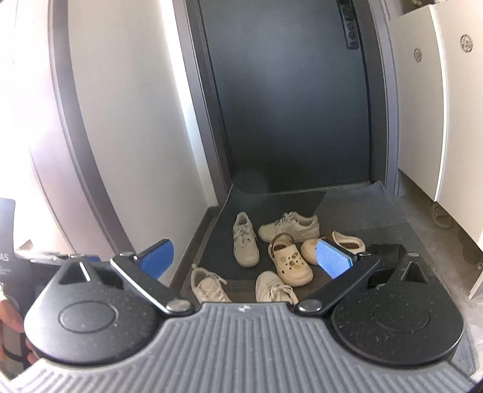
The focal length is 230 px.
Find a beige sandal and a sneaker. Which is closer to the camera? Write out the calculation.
Beige sandal: pixel (294, 271), depth ≈ 75.1 cm
Sneaker: pixel (245, 250), depth ≈ 90.8 cm
Compare the depths: 75.1 < 90.8
Answer: beige sandal
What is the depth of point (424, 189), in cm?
77.9
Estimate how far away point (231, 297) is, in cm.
77.8
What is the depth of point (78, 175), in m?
0.436
